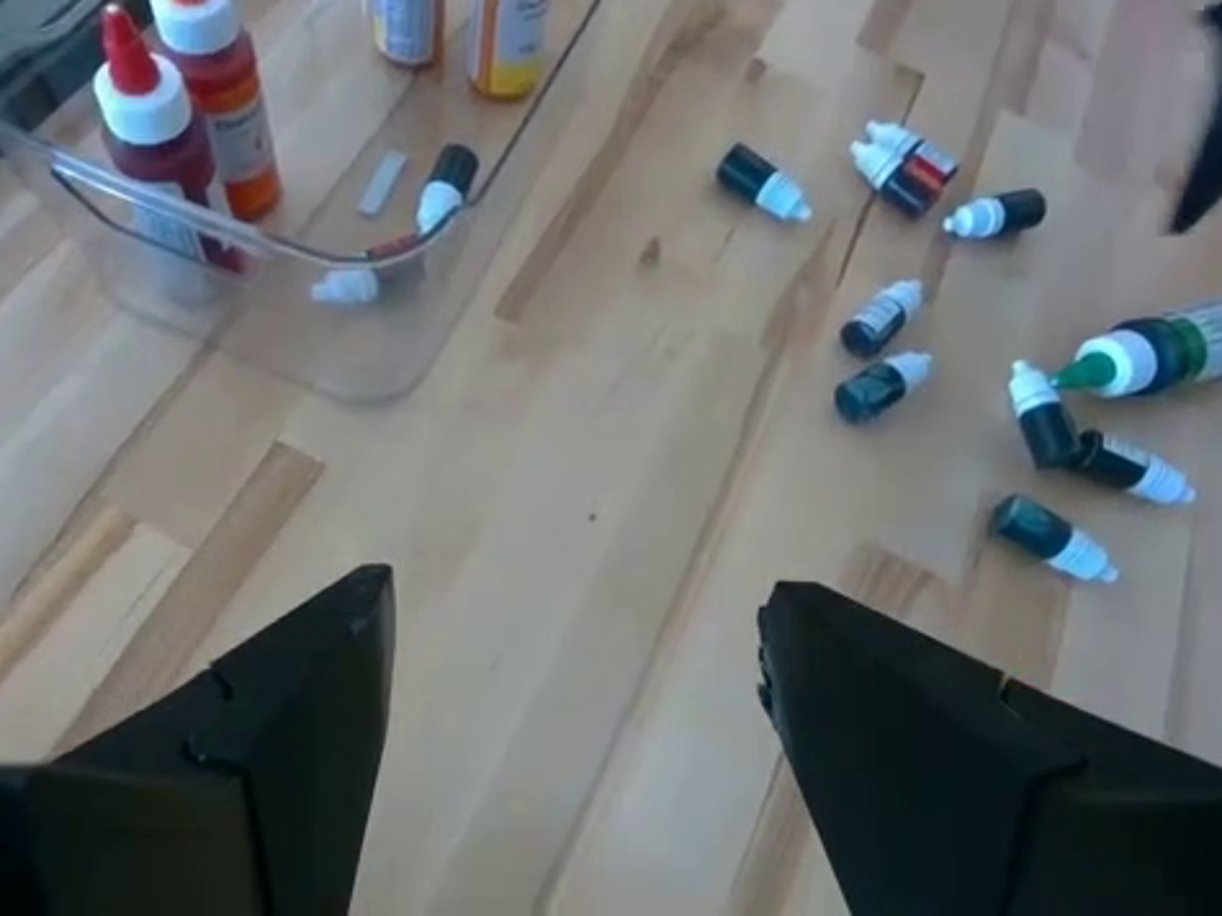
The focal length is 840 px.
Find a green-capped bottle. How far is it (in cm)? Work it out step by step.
Pixel: (1192, 346)
Opposite edges: (1170, 313), (1189, 382)
Span in the image = sqrt((1189 - 1170)**2 + (382 - 313)**2) = 72 px
True span ~ 3.1 cm
Distance from the camera = focal length * true span / span in the image = 840 * 3.1 / 72 = 36.2 cm
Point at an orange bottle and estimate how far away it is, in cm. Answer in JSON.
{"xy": [204, 37], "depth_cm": 28.2}
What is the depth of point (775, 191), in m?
0.392
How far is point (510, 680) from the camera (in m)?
0.297
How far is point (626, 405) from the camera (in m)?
0.349
